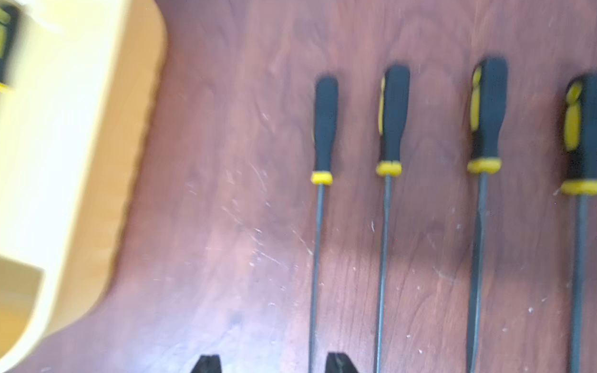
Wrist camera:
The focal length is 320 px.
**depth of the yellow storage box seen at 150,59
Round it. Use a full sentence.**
From the viewpoint of this photo, the yellow storage box seen at 150,59 is 0.20m away.

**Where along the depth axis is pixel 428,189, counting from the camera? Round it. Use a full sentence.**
The photo places pixel 428,189 at a depth of 0.20m.

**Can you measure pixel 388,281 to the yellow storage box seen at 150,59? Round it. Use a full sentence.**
The segment joining pixel 388,281 and the yellow storage box seen at 150,59 has a length of 0.20m.

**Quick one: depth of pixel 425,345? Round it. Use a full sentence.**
Pixel 425,345 sits 0.19m from the camera.

